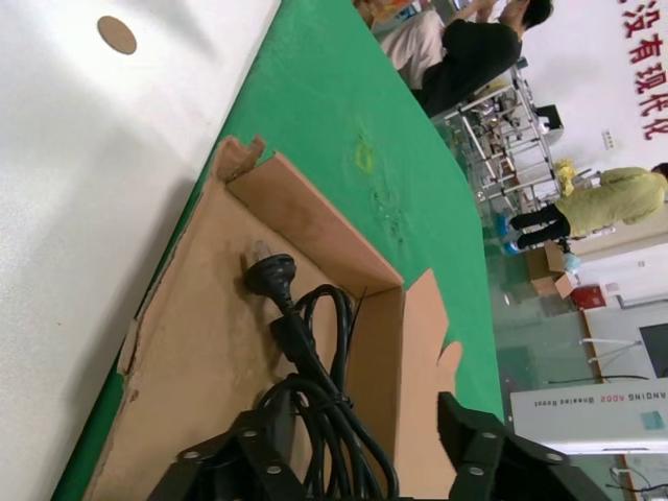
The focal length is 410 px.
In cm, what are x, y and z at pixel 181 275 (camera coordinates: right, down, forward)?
(-9.4, 1.3, 24.7)

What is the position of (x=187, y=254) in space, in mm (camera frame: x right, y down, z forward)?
(-93, 1, 254)

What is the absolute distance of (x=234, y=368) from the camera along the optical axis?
0.261 meters

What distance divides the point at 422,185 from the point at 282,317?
42.8 centimetres

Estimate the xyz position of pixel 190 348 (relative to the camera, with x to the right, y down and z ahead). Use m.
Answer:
(-0.086, 0.056, 0.240)

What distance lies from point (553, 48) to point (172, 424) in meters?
5.124

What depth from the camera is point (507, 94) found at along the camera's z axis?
4.281m

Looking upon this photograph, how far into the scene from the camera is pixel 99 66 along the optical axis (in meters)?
0.254

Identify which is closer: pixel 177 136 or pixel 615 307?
pixel 177 136

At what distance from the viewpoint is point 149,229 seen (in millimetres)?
249

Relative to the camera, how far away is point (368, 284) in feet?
1.228

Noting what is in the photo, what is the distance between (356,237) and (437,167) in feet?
1.540

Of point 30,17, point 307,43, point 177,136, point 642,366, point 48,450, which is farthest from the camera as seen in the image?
point 642,366

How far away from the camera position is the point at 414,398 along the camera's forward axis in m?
0.365

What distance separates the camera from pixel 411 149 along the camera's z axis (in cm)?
66.0

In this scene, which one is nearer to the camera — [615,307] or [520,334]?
[520,334]

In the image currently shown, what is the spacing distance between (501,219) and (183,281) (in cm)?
481.9

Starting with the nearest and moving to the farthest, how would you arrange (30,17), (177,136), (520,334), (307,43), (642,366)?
(30,17)
(177,136)
(307,43)
(520,334)
(642,366)

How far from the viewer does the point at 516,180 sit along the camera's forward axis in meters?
4.608

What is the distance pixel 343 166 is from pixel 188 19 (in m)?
0.206

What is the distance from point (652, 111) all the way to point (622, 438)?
4.205 m

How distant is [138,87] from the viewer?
0.273 metres

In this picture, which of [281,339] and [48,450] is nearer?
[48,450]
